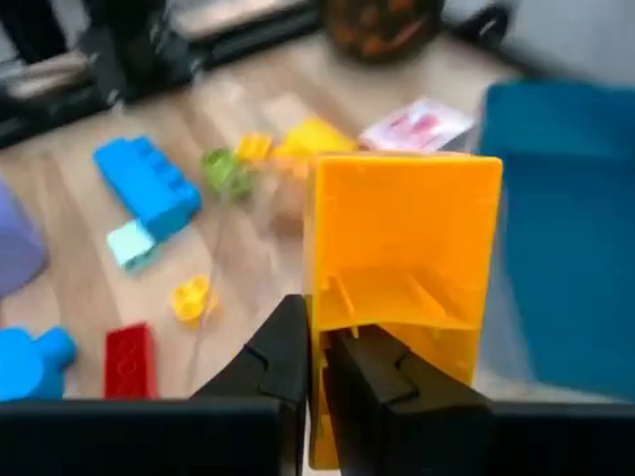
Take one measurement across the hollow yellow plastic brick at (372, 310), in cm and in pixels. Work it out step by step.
Real span ≈ 3.5 cm
Opposite edges: (310, 310), (483, 310)
Span in the image = 483 - 310 = 173 px
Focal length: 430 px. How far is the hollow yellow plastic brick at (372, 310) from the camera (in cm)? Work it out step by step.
Distance = focal length * real span / span in the image = 430 * 3.5 / 173 = 8.7 cm
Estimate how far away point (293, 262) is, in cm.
36.4
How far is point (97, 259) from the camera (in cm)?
39.0
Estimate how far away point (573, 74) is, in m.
0.466
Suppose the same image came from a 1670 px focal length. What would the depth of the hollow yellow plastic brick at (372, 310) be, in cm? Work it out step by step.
Distance = focal length * real span / span in the image = 1670 * 3.5 / 173 = 33.8 cm
